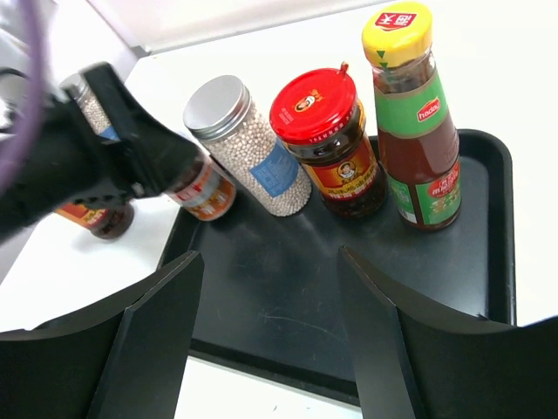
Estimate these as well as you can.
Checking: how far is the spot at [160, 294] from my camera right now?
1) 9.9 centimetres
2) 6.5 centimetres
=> 1
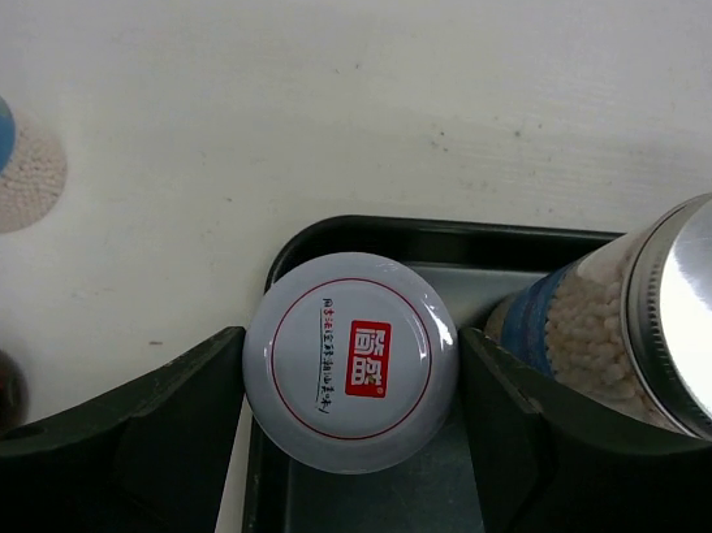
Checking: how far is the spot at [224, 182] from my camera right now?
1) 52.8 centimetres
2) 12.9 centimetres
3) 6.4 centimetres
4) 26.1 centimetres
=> 4
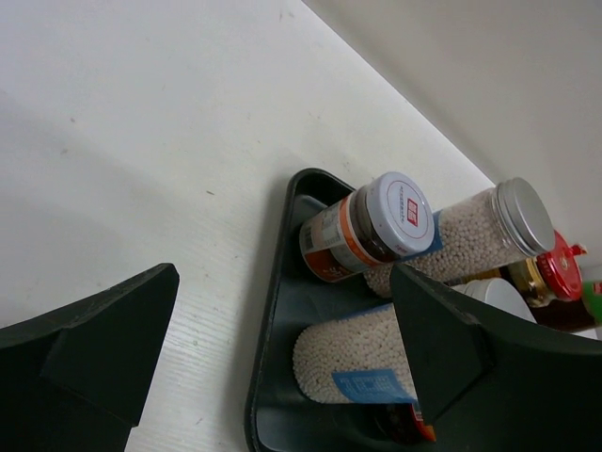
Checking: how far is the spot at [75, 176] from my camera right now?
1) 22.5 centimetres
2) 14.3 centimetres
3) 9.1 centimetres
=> 1
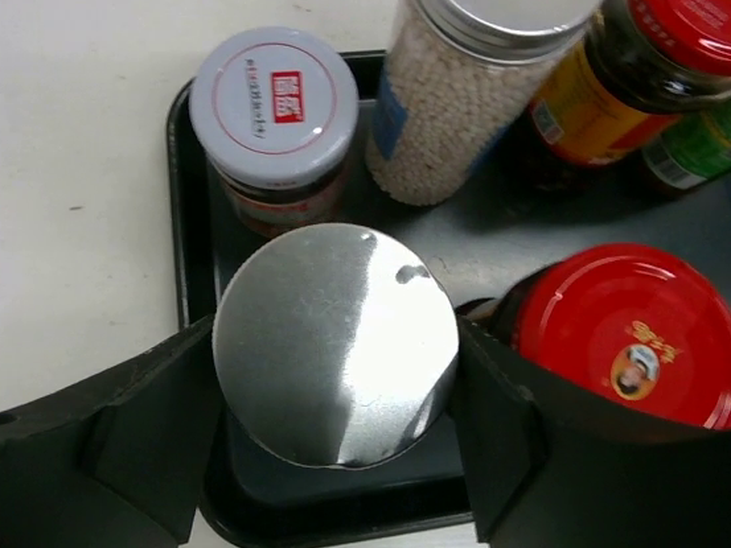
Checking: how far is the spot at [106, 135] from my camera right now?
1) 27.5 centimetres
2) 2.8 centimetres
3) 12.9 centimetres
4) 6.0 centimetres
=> 1
